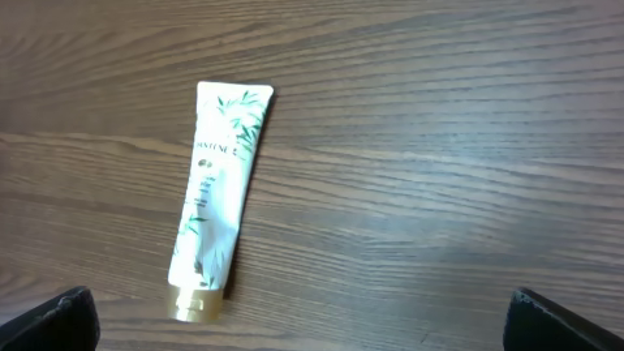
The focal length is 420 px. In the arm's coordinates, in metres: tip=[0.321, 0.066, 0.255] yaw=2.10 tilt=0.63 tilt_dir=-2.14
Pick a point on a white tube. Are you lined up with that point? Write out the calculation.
White tube: pixel (231, 103)
Going straight down, the gripper lands at: (402, 237)
Gap right in the image ≈ -0.148 m
Gap up in the image ≈ 0.117 m
Image right, in the arm's axes = (cos(yaw), sin(yaw)) = (cos(2.10), sin(2.10)) = (-0.505, 0.863)
Image up, in the arm's axes = (-sin(yaw), cos(yaw)) = (-0.863, -0.505)
Move = gap right · image right + gap up · image up = -0.148 · (-0.505, 0.863) + 0.117 · (-0.863, -0.505) = (-0.026, -0.187) m
Goal = tip + move = (0.321, 0.066) + (-0.026, -0.187) = (0.295, -0.121) m
Distance to move = √((-0.026)² + (-0.187)²) = 0.189 m
Lined up (within 0.02 m)? 0.189 ≥ 0.02, so no
